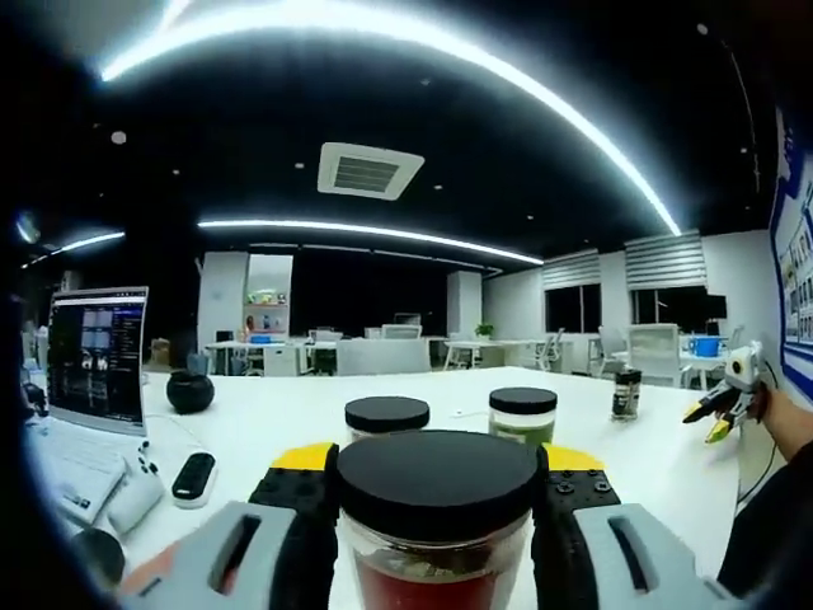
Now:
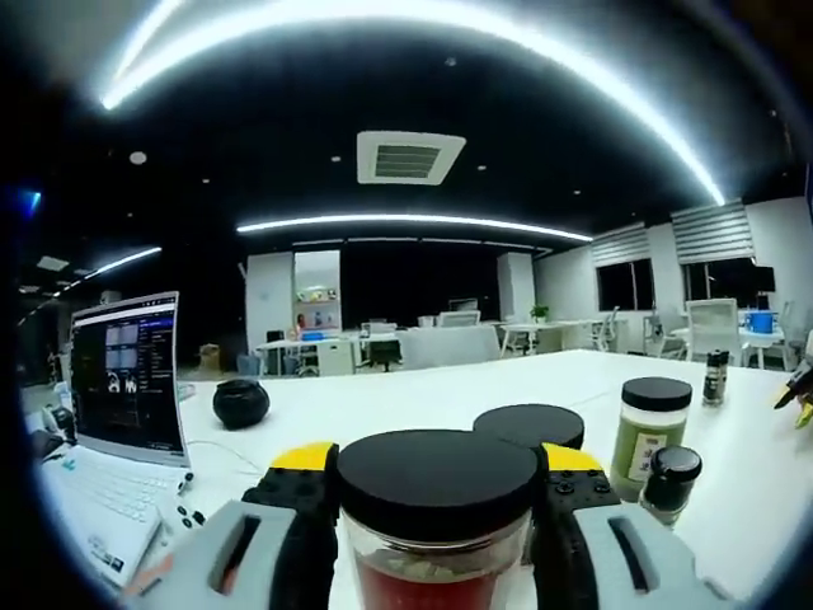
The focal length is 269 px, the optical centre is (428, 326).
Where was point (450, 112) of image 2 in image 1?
[414, 131]
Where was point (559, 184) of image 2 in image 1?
[513, 209]
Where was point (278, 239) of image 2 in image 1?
[236, 238]
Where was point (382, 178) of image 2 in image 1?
[341, 189]
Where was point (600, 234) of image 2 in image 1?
[551, 258]
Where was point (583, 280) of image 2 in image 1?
[531, 301]
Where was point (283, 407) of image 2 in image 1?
[232, 400]
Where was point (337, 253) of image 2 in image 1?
[290, 258]
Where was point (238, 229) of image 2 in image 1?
[199, 224]
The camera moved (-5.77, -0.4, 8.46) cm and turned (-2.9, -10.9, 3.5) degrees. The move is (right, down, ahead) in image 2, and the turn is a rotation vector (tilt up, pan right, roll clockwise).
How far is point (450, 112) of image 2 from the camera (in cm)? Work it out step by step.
In image 1: (414, 131)
Lens distortion: too large to triangulate
Estimated depth ≈ 162.6 cm
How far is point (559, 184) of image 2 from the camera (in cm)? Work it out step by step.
In image 1: (513, 209)
Lens distortion: too large to triangulate
Estimated depth ≈ 276.9 cm
